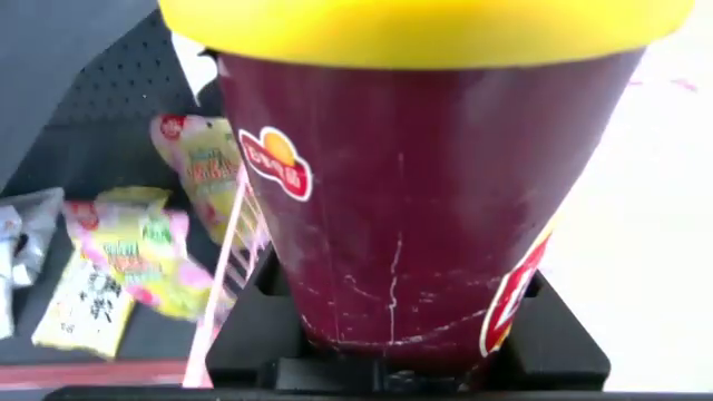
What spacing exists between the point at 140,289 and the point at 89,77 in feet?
0.912

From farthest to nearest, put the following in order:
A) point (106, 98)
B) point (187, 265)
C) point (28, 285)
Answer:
point (28, 285)
point (106, 98)
point (187, 265)

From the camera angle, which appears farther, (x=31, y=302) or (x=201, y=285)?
(x=31, y=302)

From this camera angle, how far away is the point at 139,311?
0.537 meters

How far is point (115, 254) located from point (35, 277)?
0.277 meters

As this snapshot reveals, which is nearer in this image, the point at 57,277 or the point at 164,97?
the point at 164,97

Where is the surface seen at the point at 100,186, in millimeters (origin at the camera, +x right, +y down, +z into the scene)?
(-448, -27, 647)

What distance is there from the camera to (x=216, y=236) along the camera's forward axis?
55.8cm

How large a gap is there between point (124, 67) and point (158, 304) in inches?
12.16

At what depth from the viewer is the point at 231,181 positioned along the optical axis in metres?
0.505

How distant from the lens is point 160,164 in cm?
59.2

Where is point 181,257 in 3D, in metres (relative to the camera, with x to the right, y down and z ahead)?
(-0.187, 0.061, 0.397)

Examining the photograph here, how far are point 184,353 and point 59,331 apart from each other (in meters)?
0.185

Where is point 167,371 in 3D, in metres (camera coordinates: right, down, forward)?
(-0.257, 0.236, 0.506)

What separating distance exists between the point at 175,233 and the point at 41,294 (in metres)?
0.364

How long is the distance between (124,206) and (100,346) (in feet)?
0.792

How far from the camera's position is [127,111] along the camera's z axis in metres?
0.506

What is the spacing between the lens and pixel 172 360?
500mm

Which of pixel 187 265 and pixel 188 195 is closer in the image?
pixel 187 265

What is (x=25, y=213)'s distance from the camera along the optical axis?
1.982ft

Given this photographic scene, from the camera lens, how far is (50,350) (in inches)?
20.46

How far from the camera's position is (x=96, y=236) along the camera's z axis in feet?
1.399

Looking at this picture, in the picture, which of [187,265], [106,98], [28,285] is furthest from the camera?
[28,285]
